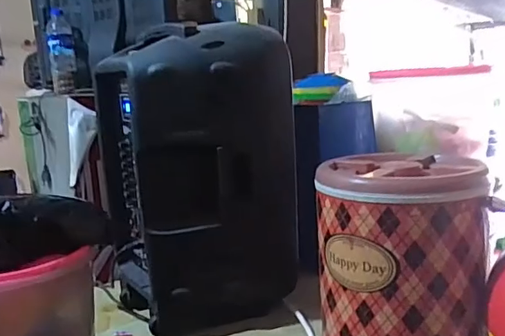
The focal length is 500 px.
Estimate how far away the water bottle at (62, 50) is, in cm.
146.1
